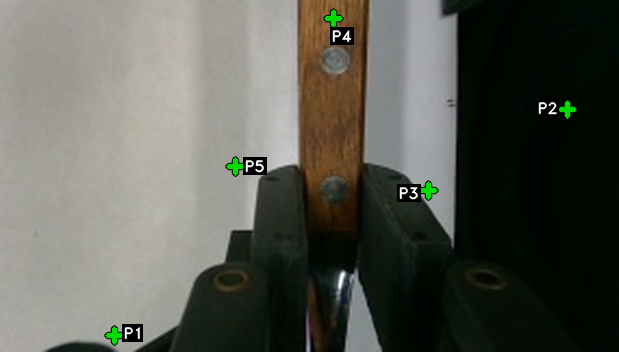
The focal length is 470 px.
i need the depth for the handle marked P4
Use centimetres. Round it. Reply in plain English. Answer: Looks like 8 centimeters.
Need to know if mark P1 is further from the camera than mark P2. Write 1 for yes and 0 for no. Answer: 0
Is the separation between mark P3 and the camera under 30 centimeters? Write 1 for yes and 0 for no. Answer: 1
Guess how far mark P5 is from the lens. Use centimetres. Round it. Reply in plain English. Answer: About 16 centimeters.
